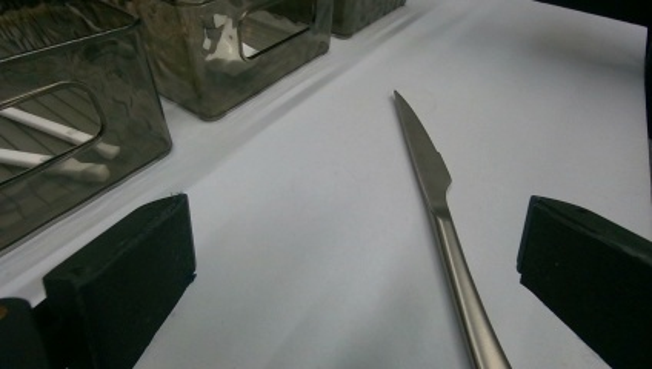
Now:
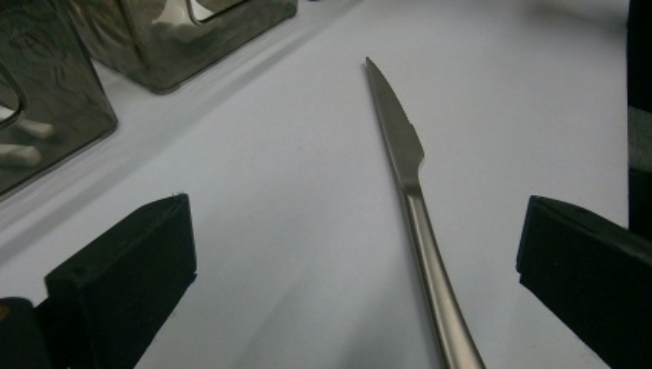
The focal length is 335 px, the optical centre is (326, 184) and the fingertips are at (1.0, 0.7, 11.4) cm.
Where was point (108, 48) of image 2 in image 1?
[166, 80]
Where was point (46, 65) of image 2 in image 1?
[122, 95]
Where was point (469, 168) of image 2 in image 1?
[494, 193]
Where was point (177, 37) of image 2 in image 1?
[227, 71]
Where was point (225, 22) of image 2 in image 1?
[267, 58]
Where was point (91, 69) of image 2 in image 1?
[157, 99]
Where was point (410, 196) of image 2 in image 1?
[439, 217]
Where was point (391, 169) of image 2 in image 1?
[420, 193]
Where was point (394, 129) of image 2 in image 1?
[422, 157]
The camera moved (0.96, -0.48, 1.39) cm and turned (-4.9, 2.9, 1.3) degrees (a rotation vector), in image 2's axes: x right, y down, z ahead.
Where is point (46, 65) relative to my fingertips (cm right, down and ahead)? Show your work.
Same point in image 1: (122, 95)
Lens distortion: small
Corrected for the turn = (122, 95) rotated by (4.9, -2.9, -1.3) degrees = (90, 65)
Parallax in x = 90 - 46 = 44 px
Pixels from centre = 90 - 326 = -236 px
Depth = (focal length · move right - pixels from centre · move ahead) / parallax = (335 · 0.96 - (-236) · 1.39) / 44 = (321.6 - (-328.04)) / 44 = 649.64 / 44 = 14.8 cm
Right of the camera = (x - centre x) · depth / focal length = (46 - 326) · 14.8 / 335 = -12.4 cm
Down from the camera = (y - centre y) · depth / focal length = (65 - 184) · 14.8 / 335 = -5.3 cm
From the fingertips = (right, down, depth) - fingertips = (-12.4, -5.3, 14.8) - (1.0, 0.7, 11.4) = (-13.4, -6.0, 3.4) cm
Between the fingers? no
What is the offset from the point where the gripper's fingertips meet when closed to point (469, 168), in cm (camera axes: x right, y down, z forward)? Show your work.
Same point in image 1: (494, 193)
Lens distortion: small
Corrected for the turn = (494, 193) rotated by (4.9, -2.9, -1.3) degrees = (473, 161)
Parallax in y = 161 - 168 = -7 px, too small to triangulate
Estimated depth ≈ 19.1 cm
Right of the camera = (x - centre x) · depth / focal length = (469 - 326) · 19.1 / 335 = 8.2 cm
Down from the camera = (y - centre y) · depth / focal length = (168 - 184) · 19.1 / 335 = -0.9 cm
From the fingertips = (right, down, depth) - fingertips = (8.2, -0.9, 19.1) - (1.0, 0.7, 11.4) = (7.2, -1.6, 7.7) cm
Between the fingers? no
